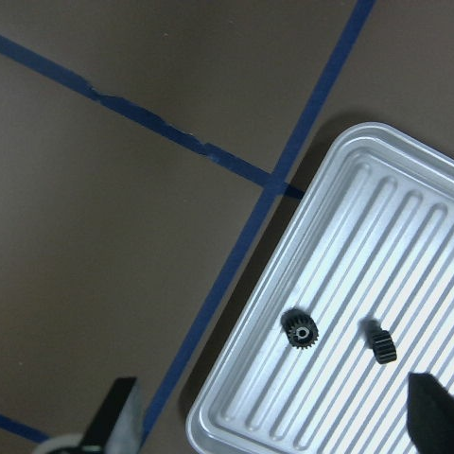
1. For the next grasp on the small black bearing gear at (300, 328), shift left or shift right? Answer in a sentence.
With the gripper as reference, the small black bearing gear at (300, 328) sits to the right.
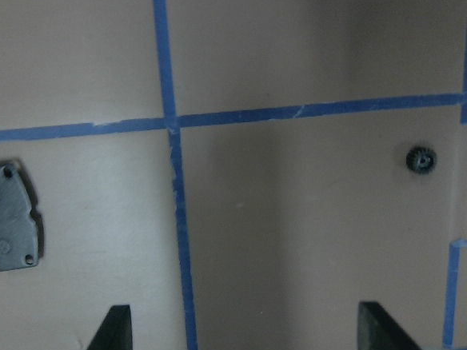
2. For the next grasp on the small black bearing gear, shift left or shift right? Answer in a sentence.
With the gripper as reference, the small black bearing gear sits to the right.
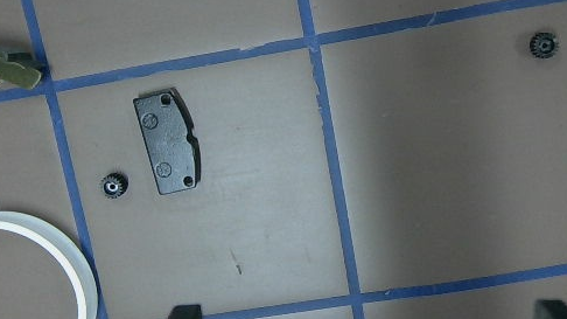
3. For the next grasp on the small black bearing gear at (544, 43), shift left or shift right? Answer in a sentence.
With the gripper as reference, the small black bearing gear at (544, 43) sits to the right.
